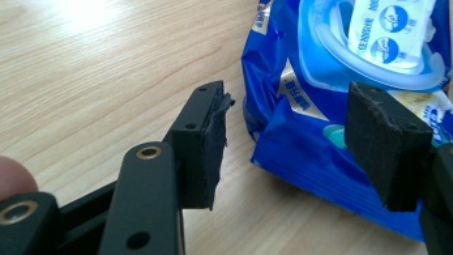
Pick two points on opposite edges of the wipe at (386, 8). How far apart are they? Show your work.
Real size ~ 3.8 cm
Edge pixels: (356, 2), (428, 18)
Size in pixels = sqrt((428 - 356)**2 + (18 - 2)**2) = 74 px
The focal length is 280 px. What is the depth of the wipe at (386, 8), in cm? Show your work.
Depth = focal length * real size / size in pixels = 280 * 3.8 / 74 = 14.4 cm
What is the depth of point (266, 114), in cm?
13.6
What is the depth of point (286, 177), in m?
0.130
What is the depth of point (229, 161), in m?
0.152
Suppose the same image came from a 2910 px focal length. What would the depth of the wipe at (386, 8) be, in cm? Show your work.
Depth = focal length * real size / size in pixels = 2910 * 3.8 / 74 = 149.4 cm
